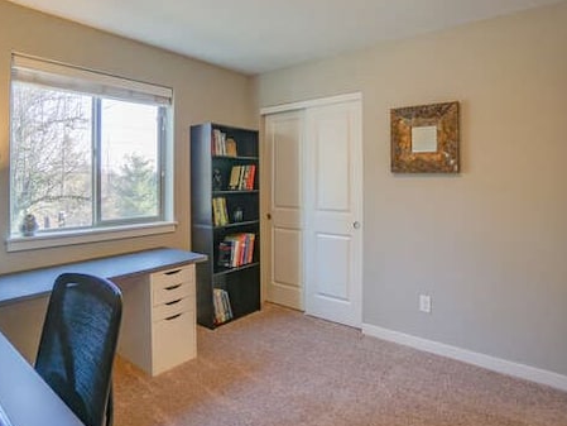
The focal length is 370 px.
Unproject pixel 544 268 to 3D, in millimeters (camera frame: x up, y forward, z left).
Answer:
(-342, 2322, -1648)

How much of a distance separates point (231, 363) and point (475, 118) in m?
2.40

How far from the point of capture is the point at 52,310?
136cm

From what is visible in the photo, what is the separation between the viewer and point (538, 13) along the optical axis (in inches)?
86.0

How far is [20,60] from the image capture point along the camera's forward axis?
91.6 inches

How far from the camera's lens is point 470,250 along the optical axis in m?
2.59

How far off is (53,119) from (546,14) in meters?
3.32

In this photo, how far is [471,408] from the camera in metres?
2.13

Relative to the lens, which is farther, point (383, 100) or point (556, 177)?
point (383, 100)

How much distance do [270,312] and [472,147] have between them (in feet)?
7.62

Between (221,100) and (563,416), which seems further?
(221,100)

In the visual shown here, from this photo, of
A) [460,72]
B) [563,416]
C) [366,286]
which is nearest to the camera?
[563,416]

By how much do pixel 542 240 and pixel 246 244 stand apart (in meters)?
2.33

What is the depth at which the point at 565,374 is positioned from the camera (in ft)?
7.54

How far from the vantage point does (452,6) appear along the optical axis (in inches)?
87.4

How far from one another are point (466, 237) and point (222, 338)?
79.4 inches

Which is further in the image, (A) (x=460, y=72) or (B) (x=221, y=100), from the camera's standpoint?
(B) (x=221, y=100)

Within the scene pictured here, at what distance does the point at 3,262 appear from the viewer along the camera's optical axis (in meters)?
2.37

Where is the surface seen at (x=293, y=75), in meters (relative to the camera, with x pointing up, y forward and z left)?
(1.33, 3.44, -0.10)

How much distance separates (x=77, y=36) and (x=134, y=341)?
216cm

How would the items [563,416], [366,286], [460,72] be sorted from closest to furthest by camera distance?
1. [563,416]
2. [460,72]
3. [366,286]

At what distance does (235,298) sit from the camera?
3662 millimetres

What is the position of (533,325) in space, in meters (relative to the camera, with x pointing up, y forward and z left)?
(-0.71, 2.39, -1.60)
